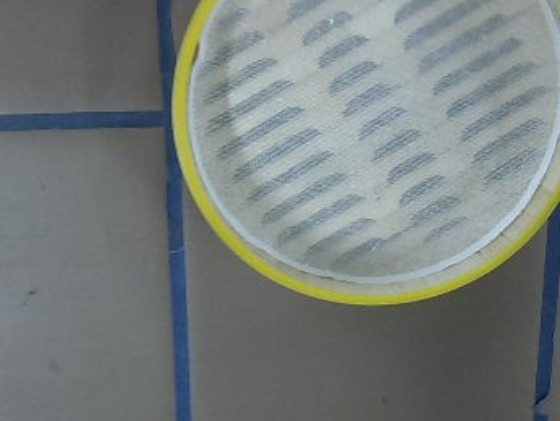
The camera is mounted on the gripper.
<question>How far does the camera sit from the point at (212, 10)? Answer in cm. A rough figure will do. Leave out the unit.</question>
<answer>40</answer>
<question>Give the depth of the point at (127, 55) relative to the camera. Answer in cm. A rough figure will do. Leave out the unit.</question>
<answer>44</answer>
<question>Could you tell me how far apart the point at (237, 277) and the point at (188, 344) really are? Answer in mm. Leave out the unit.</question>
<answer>55</answer>
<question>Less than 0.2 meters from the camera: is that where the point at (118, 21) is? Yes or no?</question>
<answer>no</answer>
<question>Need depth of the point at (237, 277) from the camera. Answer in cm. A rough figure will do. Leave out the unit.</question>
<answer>48</answer>
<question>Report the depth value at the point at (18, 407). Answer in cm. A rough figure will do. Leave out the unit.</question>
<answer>50</answer>
